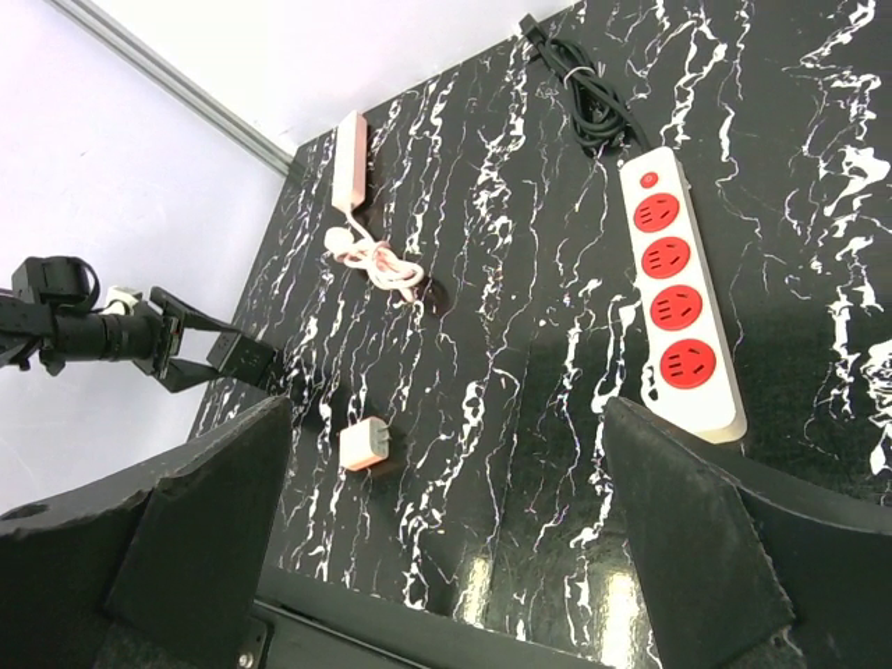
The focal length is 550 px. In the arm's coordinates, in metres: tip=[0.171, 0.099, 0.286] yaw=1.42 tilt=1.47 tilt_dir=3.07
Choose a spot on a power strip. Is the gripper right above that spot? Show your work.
Power strip: at (698, 393)
Where the gripper would land: (728, 562)
Gap right in the picture ~ 0.016 m (measured parallel to the ground, though from here the point appears left of the landing spot)
Gap up in the picture ~ 0.097 m
Picture right, in the arm's axes = (cos(yaw), sin(yaw)) = (cos(1.42), sin(1.42)) = (0.150, 0.989)
Picture up, in the arm's axes = (-sin(yaw), cos(yaw)) = (-0.989, 0.150)
Move = gap right * picture right + gap up * picture up = 0.016 * (0.150, 0.989) + 0.097 * (-0.989, 0.150) = (-0.094, 0.030) m
New position = tip + move = (0.171, 0.099) + (-0.094, 0.030) = (0.077, 0.129) m
Distance to move = sqrt((-0.094)**2 + 0.030**2) = 0.099 m
Lined up (within 0.02 m)? 0.099 >= 0.02, so no
